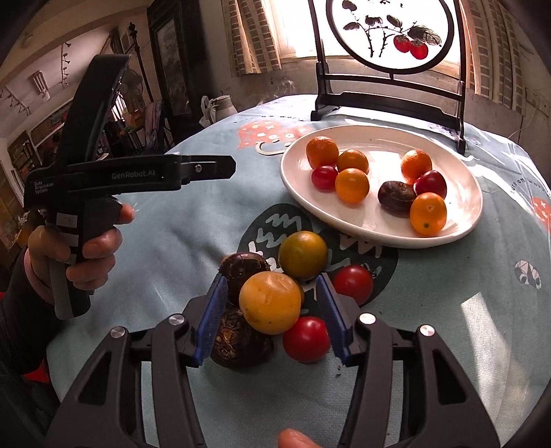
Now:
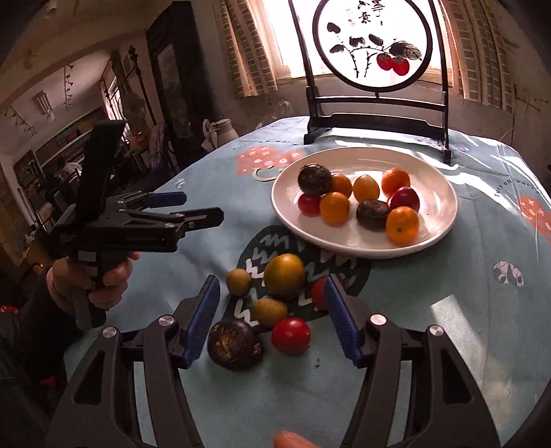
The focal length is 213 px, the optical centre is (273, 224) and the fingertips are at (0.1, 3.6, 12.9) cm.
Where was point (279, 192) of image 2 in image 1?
[289, 166]
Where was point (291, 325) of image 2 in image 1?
[308, 326]
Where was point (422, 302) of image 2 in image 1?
[452, 300]
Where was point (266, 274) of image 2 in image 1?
[282, 254]
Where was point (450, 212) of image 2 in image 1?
[475, 203]
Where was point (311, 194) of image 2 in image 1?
[326, 169]
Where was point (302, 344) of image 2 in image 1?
[321, 350]
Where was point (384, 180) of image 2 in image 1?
[405, 162]
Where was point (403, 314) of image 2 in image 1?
[435, 312]
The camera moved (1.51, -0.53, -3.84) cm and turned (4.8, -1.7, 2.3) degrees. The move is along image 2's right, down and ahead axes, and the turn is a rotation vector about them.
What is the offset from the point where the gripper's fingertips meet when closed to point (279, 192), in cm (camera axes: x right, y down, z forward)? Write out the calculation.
In image 1: (289, 166)
Lens distortion: small
Without the rotation = (289, 166) rotated by (-4.8, 1.7, -2.3) degrees = (293, 184)
Shift in x = 293 - 279 = 14 px
Pixels from centre = 293 - 273 = 20 px
Depth = (focal length * move right - pixels from centre * move ahead) / shift = (213 * 1.51 - 20 * (-3.84)) / 14 = (321.63 - (-76.8)) / 14 = 398.43 / 14 = 28.5 cm
Right of the camera = (x - centre x) * depth / focal length = (279 - 273) * 28.5 / 213 = 0.8 cm
Down from the camera = (y - centre y) * depth / focal length = (192 - 224) * 28.5 / 213 = -4.3 cm
From the fingertips = (right, down, depth) - fingertips = (0.8, -4.3, 28.5) - (0.1, 3.6, 12.9) = (0.7, -7.9, 15.6) cm
Would the fingertips close on that exact spot? no
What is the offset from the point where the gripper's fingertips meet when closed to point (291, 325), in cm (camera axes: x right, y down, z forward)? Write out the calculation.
In image 1: (308, 326)
Lens distortion: too large to triangulate
Depth by eye ~ 14.5 cm
Right of the camera ~ 1.4 cm
Down from the camera ~ 7.4 cm
From the fingertips = (right, down, depth) - fingertips = (1.4, 7.4, 14.5) - (0.1, 3.6, 12.9) = (1.3, 3.8, 1.6) cm
Would the fingertips close on that exact spot? no
